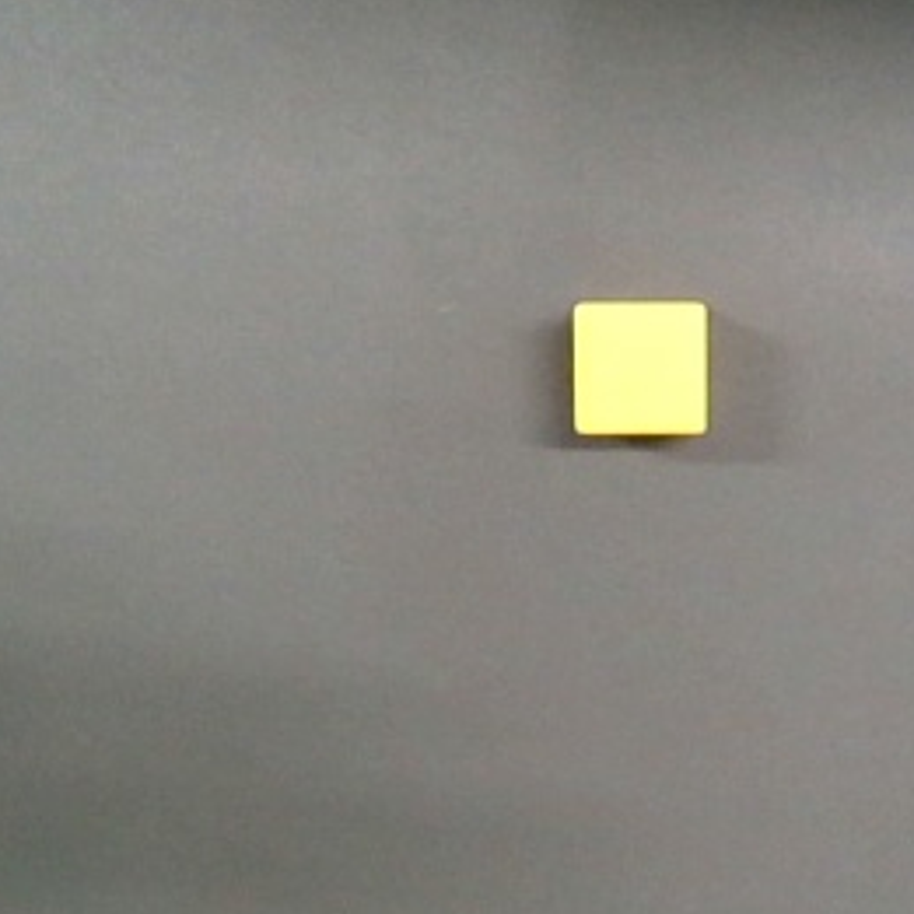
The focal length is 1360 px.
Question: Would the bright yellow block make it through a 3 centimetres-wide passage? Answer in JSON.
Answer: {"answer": false}

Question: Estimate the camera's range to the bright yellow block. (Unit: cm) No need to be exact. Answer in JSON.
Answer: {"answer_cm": 52}

